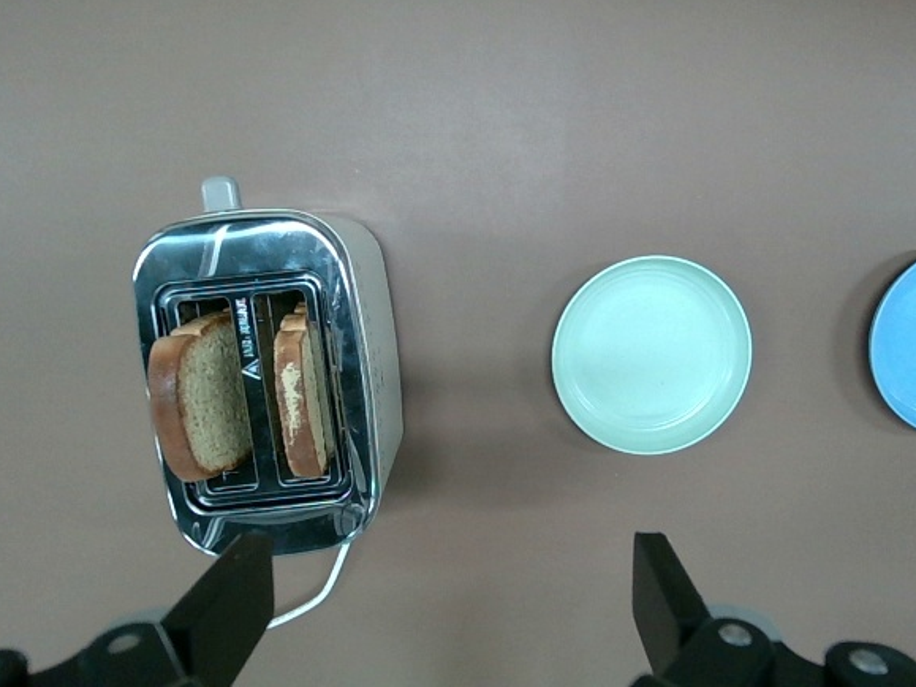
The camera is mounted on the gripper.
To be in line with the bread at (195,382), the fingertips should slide 0.184 m to the left.
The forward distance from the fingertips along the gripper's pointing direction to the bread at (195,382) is 0.233 m.
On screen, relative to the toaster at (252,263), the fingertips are lower.
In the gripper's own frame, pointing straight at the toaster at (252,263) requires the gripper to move up.
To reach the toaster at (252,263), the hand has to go left.
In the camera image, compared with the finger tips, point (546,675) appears lower.
